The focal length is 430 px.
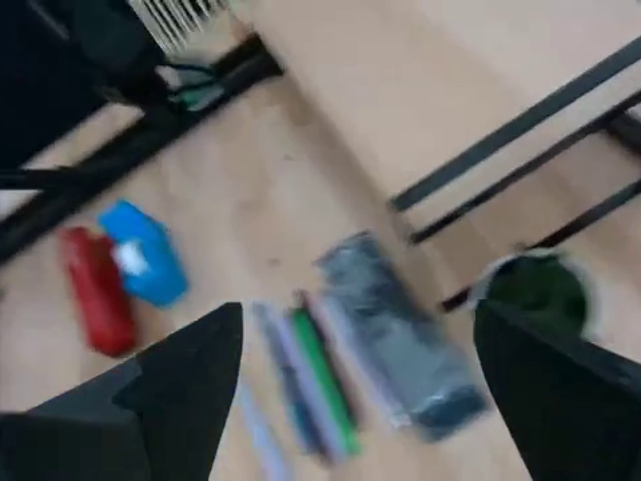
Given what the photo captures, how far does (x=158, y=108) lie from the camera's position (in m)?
0.572

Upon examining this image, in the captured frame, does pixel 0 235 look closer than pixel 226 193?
No

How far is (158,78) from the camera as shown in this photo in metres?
0.555

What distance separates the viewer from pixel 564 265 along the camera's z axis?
271 mm

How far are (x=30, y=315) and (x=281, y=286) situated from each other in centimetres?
37.6

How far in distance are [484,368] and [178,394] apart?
0.070 metres

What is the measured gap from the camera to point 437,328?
369 mm

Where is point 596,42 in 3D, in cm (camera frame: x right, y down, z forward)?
(16.6, -12.0, 26.0)

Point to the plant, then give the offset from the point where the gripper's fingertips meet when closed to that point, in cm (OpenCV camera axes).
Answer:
(538, 289), offset (12.7, 1.1, 16.2)

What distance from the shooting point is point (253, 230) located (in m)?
0.493

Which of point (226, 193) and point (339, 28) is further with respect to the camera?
point (226, 193)

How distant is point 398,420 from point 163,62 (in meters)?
0.496

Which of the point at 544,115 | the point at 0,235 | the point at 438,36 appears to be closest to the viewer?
the point at 544,115

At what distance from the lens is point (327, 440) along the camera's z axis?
0.356m

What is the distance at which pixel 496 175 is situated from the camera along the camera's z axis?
0.812 ft

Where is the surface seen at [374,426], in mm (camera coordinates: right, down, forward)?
(44, 152, 352)

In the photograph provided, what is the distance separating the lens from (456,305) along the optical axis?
370 mm

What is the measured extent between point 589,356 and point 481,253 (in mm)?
322
